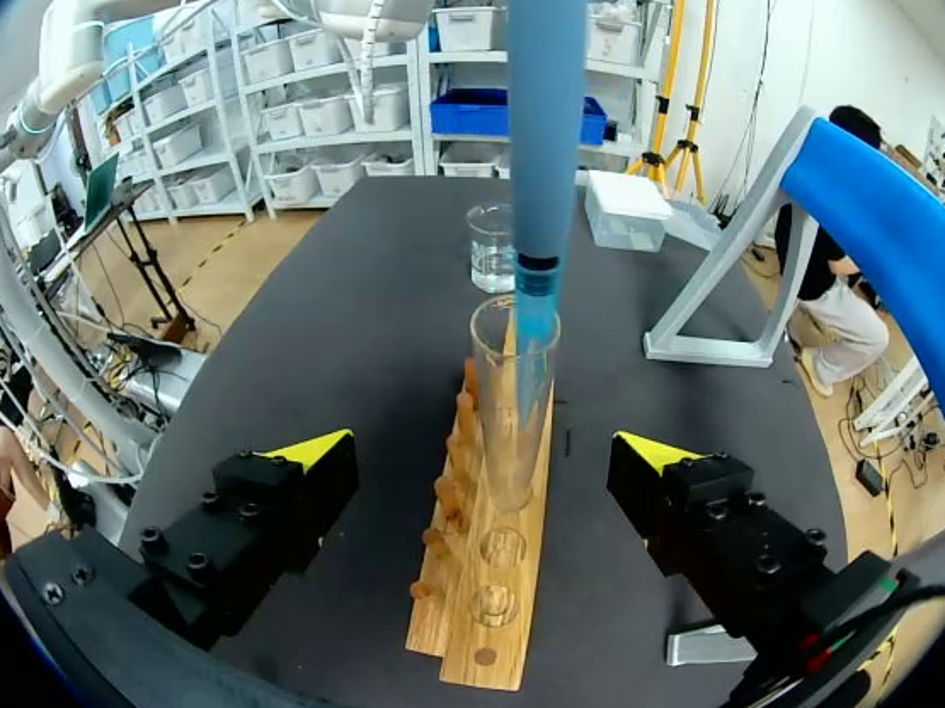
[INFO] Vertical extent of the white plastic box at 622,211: 0.065 metres.
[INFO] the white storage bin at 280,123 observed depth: 1.734 metres.
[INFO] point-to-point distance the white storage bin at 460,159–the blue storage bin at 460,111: 0.380 metres.
